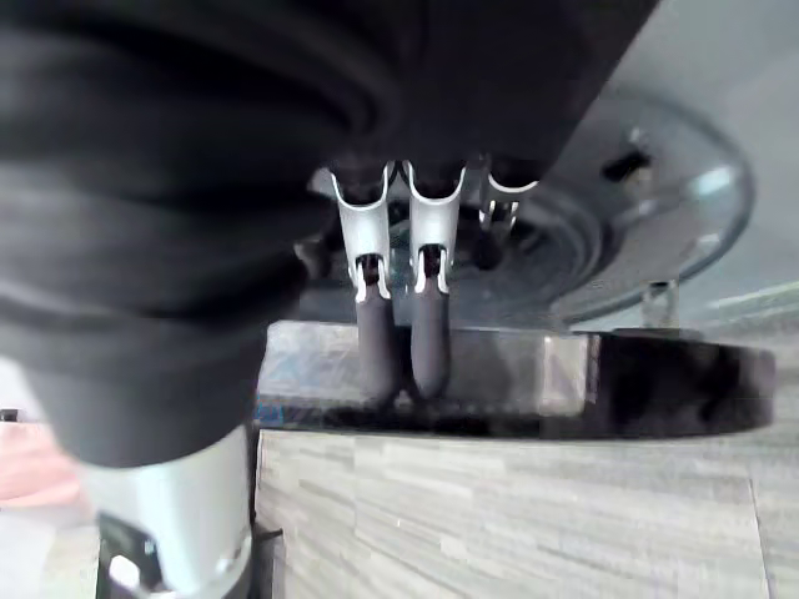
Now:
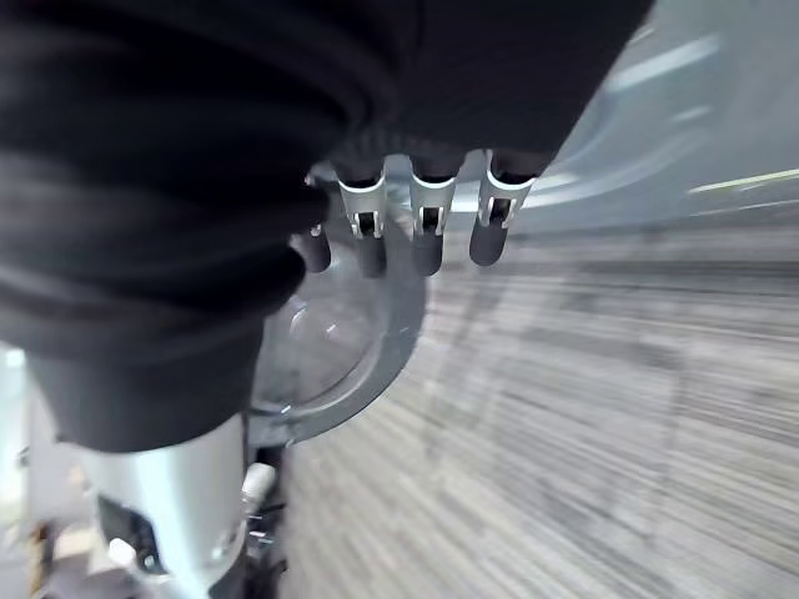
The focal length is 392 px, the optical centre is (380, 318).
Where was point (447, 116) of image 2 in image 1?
on the gripper
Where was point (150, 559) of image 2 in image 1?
on the gripper
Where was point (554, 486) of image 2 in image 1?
out of view
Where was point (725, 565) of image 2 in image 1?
out of view
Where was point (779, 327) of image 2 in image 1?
out of view
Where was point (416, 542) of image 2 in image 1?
out of view
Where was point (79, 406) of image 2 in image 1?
on the gripper
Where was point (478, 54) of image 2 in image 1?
on the gripper
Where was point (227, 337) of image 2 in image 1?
on the gripper
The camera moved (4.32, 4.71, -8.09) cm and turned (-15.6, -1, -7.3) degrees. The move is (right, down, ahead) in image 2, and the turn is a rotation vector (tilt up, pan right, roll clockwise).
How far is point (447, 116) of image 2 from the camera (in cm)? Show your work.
Same point in image 1: it moves with the camera, so can't triangulate
Depth by eye ~ 7.3 cm
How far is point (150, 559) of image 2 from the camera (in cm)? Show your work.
Same point in image 1: it moves with the camera, so can't triangulate
Depth by eye ~ 13.1 cm
